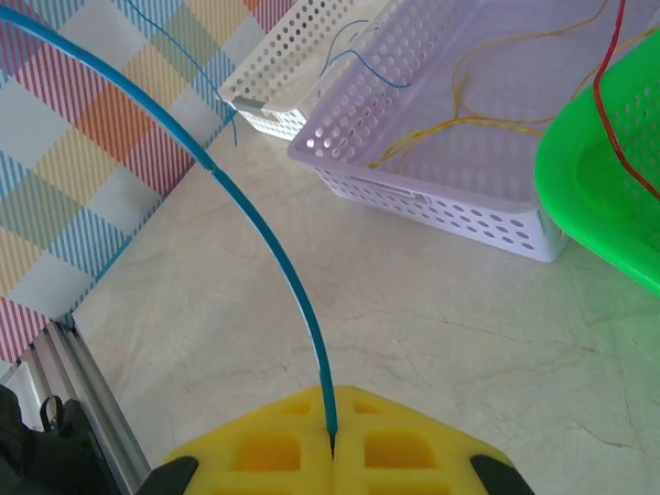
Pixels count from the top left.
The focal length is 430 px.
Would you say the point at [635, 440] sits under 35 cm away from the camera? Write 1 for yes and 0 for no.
1
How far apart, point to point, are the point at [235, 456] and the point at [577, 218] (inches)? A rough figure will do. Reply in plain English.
The distance of the point at [235, 456] from the point at [577, 218] is about 8 in.
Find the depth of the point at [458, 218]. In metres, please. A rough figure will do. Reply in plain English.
In camera coordinates, the point at [458, 218] has a depth of 0.33 m.
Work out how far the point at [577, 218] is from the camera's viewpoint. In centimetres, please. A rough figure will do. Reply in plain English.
Measured from the camera, the point at [577, 218] is 21 cm away.
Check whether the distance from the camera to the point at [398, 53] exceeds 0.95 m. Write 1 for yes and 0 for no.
0
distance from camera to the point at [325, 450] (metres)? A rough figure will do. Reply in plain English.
In this image, the depth of the point at [325, 450] is roughly 0.07 m.
